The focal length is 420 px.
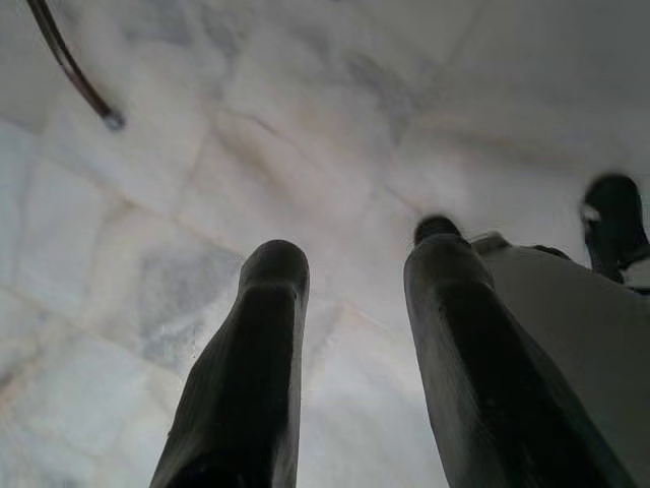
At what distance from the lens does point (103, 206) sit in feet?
2.194

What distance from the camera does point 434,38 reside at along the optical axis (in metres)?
0.562

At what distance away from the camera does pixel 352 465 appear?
662 millimetres

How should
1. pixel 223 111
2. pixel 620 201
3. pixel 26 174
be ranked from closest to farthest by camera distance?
1. pixel 620 201
2. pixel 223 111
3. pixel 26 174

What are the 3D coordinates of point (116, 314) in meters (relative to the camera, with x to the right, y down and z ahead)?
(-0.355, 0.121, 0.692)

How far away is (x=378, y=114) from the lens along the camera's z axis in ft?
1.907

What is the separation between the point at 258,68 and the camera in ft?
1.974

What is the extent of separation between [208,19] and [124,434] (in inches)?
27.52

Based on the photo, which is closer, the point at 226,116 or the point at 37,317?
the point at 226,116

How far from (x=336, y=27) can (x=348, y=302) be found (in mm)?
393

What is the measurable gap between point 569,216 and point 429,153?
207 mm

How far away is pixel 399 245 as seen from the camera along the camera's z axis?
599 millimetres

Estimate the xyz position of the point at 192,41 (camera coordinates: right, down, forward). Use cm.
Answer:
(-20.2, -29.8, 61.4)

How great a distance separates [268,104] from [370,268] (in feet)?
0.925

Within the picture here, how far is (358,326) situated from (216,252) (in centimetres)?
24.6

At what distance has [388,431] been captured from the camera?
642 mm

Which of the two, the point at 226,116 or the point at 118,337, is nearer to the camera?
the point at 226,116

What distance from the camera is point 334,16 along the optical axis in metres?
0.579

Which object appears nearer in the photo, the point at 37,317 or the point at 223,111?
the point at 223,111

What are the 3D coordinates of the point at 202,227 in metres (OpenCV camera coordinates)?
(-0.196, -0.023, 0.645)

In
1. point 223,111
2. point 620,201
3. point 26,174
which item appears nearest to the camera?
point 620,201

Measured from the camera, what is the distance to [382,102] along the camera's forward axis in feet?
1.899

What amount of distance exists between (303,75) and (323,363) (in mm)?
430
